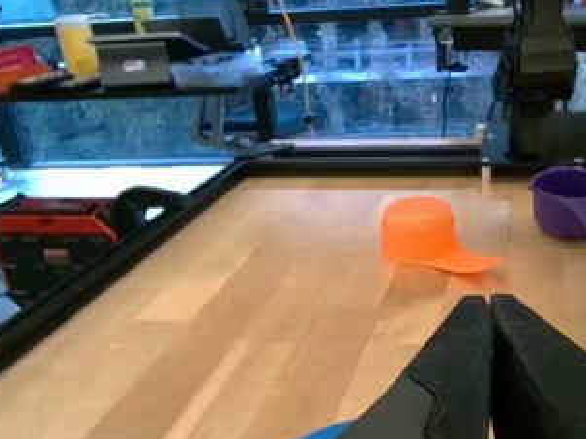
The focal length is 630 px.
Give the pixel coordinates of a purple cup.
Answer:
(579, 204)

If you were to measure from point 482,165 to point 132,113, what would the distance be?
346.6 cm

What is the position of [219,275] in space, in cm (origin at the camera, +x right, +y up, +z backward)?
(-6.1, -4.9, -57.4)

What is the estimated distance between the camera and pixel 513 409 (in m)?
0.08

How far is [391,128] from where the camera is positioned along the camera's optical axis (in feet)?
11.48

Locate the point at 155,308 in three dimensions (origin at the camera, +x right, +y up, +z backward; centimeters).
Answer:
(-10.6, -7.1, -53.3)

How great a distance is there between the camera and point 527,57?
0.64 meters

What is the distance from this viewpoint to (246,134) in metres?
3.14

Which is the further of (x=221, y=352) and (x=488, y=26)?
(x=488, y=26)

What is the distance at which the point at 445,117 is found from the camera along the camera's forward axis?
3.25m

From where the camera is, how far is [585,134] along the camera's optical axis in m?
0.40

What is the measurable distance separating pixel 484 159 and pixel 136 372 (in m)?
0.46

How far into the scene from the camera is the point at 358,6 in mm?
3425

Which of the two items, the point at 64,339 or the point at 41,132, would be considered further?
the point at 41,132

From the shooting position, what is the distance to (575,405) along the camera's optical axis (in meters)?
0.06

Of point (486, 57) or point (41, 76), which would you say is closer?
point (486, 57)

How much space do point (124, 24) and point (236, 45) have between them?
0.47 meters

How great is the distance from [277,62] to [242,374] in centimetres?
211.4
